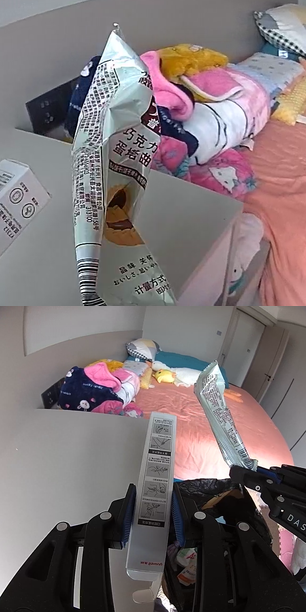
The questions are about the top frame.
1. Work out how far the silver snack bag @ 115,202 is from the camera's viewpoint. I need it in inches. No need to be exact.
5
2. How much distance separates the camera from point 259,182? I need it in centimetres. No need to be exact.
85
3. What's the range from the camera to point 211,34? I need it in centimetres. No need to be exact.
128
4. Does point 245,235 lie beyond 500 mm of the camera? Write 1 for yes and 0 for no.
1
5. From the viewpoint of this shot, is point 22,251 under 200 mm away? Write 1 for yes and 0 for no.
0
